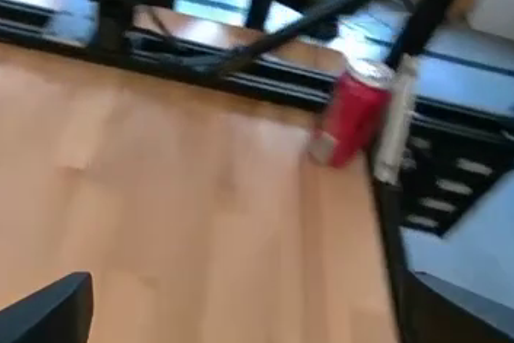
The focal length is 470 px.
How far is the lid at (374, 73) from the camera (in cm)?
51.0
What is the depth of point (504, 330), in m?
0.07
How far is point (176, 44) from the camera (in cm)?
64.7
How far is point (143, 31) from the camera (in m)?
0.65
